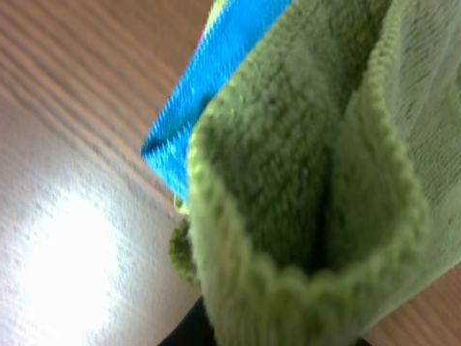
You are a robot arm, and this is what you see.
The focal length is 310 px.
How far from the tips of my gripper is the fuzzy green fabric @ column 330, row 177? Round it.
I'd put it at 4 cm.
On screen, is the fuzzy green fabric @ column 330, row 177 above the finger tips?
Yes.
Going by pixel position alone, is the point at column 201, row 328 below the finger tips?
Yes.
